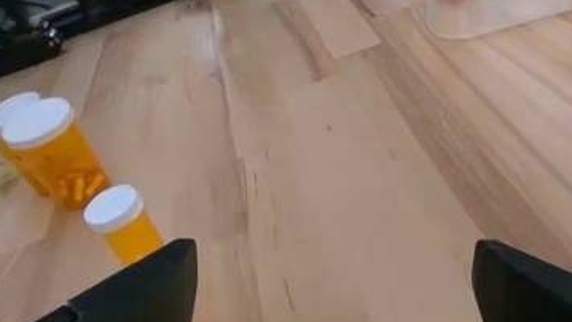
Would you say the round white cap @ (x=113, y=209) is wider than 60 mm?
no
